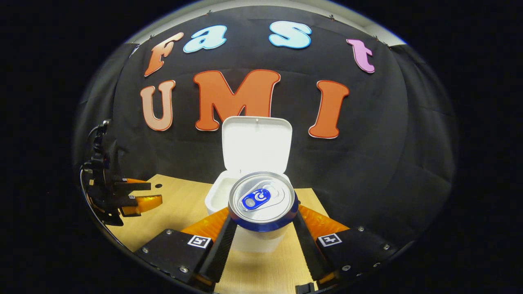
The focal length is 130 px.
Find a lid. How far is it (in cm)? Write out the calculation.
Pixel: (256, 136)
Opposite edges: (222, 144), (290, 144)
Apparent size = 290 − 222 = 68 px
Real size ≈ 18.7 cm
Distance from the camera = focal length × real size ÷ apparent size = 130 × 18.7 ÷ 68 = 35.8 cm
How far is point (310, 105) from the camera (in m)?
0.464
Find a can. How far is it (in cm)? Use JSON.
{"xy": [262, 196], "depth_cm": 10.3}
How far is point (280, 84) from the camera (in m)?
0.424
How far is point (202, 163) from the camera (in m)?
0.625
